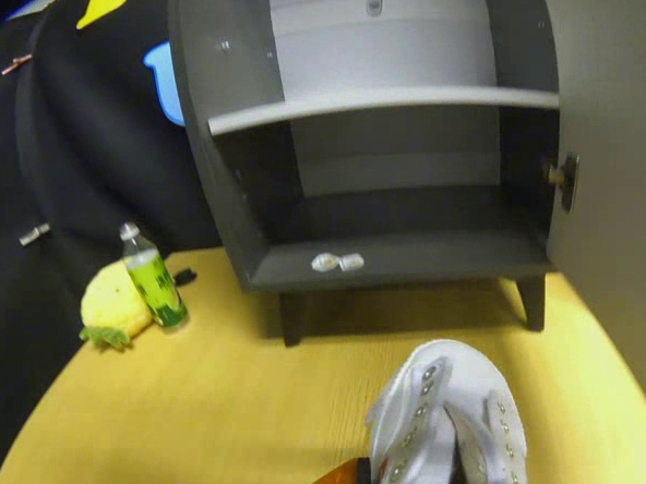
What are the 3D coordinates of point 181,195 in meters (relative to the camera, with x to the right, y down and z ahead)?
(-0.328, -0.136, 0.787)

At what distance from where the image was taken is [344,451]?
0.953 feet

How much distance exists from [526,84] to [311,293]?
1.564ft

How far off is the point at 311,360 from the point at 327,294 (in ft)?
0.508

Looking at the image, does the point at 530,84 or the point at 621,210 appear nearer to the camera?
the point at 621,210

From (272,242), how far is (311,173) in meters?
0.221

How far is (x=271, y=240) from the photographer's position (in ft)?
1.546

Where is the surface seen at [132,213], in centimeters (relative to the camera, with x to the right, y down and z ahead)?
(-48.4, -10.8, 82.1)

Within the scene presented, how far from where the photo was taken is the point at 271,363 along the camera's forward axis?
43.5cm

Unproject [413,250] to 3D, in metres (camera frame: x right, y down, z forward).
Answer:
(0.101, 0.009, 0.396)

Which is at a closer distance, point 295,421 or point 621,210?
point 621,210

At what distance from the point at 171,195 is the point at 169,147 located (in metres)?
0.130

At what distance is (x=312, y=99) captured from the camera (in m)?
0.304

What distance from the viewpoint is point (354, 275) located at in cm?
36.4

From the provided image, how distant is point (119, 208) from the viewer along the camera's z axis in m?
0.808

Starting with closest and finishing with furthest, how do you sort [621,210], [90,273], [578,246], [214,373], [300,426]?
[621,210]
[578,246]
[300,426]
[214,373]
[90,273]

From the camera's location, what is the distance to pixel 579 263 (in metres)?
0.243

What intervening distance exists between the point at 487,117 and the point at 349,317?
44.4cm

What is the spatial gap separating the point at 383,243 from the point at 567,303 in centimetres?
30.0

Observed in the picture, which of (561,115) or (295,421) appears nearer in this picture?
(561,115)

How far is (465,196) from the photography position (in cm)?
53.8

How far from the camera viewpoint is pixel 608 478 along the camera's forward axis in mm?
177

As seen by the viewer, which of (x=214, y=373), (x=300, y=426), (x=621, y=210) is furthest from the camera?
(x=214, y=373)
